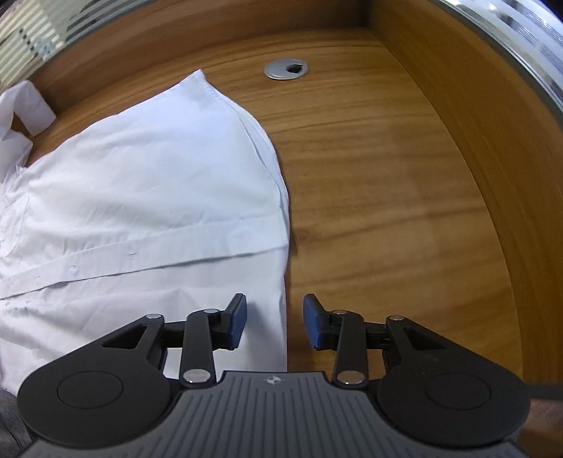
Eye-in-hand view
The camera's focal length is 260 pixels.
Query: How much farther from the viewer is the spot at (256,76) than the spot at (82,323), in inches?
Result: 3.7 in.
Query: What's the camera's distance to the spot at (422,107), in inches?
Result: 9.4 in.
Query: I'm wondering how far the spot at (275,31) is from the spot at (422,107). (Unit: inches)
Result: 11.2 in.
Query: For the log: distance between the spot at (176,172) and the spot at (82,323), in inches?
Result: 7.3 in.
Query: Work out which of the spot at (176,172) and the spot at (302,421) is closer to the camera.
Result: The spot at (302,421).
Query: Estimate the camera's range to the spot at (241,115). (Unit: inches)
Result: 10.2 in.
